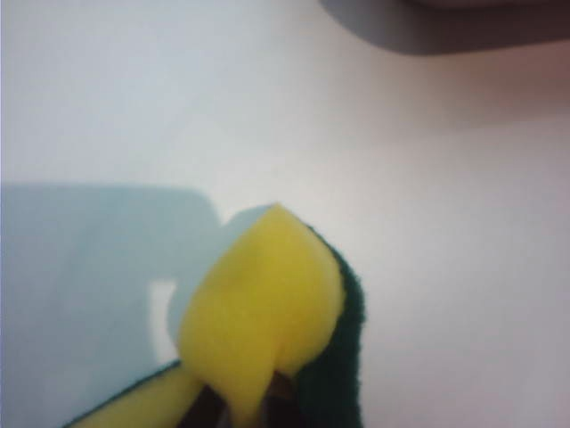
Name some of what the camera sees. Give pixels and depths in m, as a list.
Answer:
- crumpled yellow lobe (259,312): 0.095 m

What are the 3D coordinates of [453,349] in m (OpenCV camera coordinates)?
(0.047, 0.039, 0.118)

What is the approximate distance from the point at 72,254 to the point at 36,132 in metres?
0.03

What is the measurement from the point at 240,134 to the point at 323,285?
0.149ft

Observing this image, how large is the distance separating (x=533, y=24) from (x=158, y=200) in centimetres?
12.7

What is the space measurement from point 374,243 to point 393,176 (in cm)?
2.0

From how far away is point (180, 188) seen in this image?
0.10 m

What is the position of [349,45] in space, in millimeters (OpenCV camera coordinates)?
(16, -48, 114)

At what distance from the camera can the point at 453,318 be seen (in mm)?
118

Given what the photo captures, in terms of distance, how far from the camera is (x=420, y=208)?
117 millimetres

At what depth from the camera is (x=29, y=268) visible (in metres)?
0.10

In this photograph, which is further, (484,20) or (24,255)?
(484,20)

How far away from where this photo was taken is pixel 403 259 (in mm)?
116

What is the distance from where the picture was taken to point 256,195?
10.8 centimetres

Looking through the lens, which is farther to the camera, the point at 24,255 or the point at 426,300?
the point at 426,300

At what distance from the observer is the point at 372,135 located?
115 mm

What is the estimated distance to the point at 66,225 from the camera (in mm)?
99
